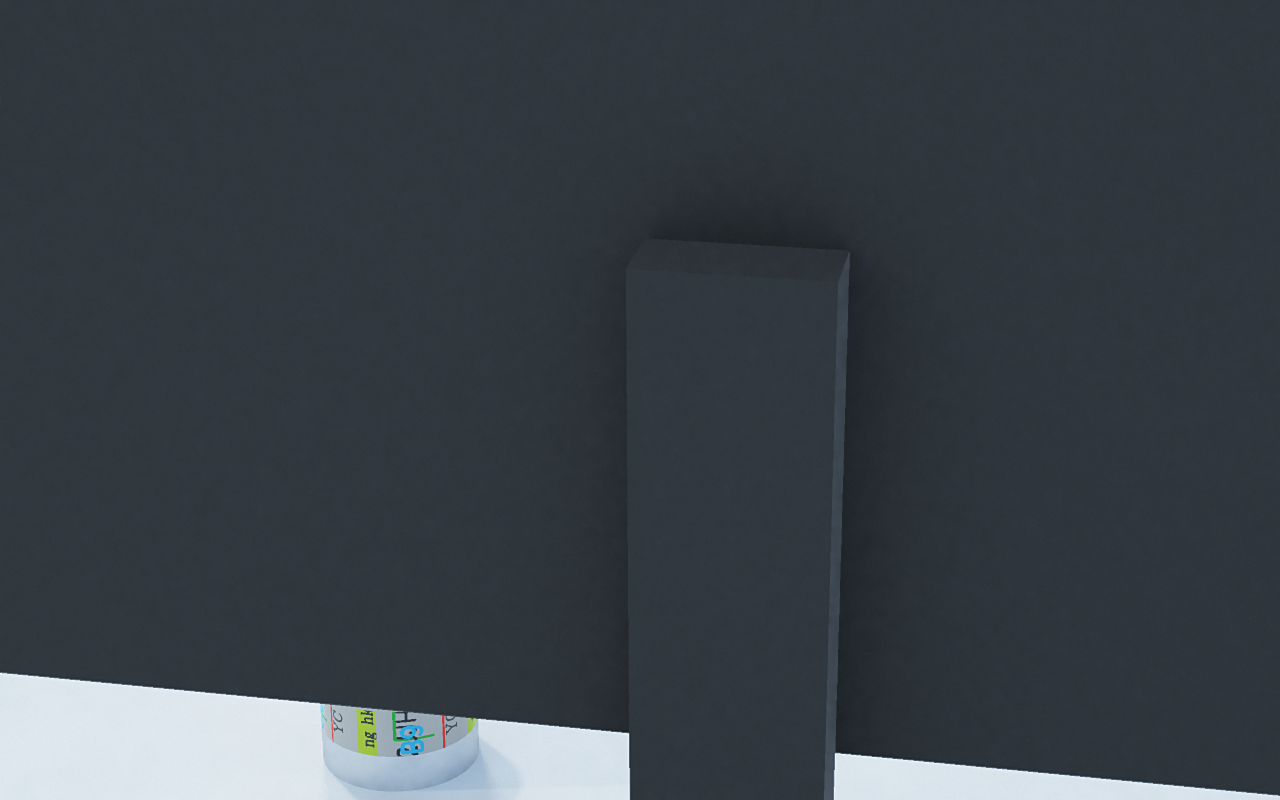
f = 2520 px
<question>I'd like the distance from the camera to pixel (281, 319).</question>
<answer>70.6 centimeters</answer>
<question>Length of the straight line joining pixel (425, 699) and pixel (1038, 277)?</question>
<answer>22.3 centimeters</answer>
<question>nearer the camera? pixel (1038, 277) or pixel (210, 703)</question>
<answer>pixel (1038, 277)</answer>
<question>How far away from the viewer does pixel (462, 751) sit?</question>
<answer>95.7 centimeters</answer>
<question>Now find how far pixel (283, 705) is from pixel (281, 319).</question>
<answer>33.9 centimeters</answer>
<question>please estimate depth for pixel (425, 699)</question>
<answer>74.4 centimeters</answer>
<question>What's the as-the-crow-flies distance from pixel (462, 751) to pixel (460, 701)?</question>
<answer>22.1 centimeters</answer>
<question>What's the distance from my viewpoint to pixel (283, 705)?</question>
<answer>100.9 centimeters</answer>
